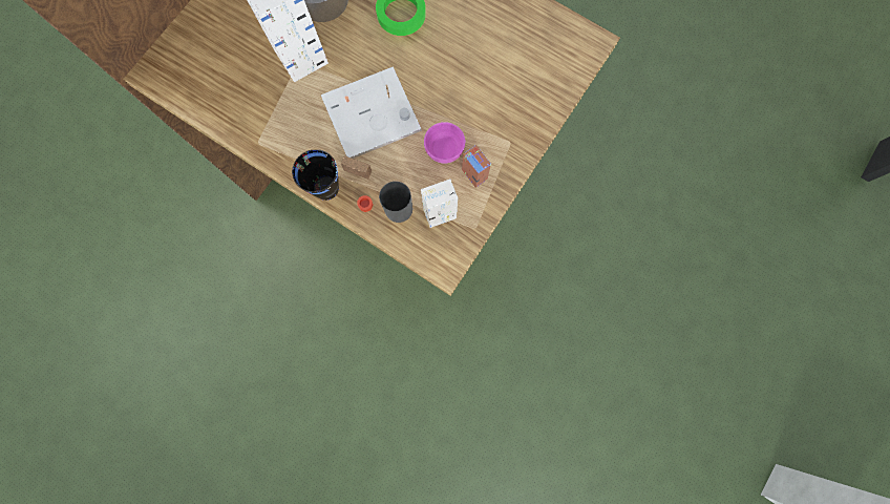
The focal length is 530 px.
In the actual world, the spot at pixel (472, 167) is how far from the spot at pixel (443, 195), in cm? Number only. 11.3
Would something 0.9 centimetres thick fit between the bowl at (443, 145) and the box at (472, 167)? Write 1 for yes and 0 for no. 1
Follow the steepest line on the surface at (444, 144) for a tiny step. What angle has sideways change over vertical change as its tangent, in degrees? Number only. 90
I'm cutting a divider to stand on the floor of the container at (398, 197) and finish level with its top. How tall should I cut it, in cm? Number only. 8.2
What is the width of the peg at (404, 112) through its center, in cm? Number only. 2.2
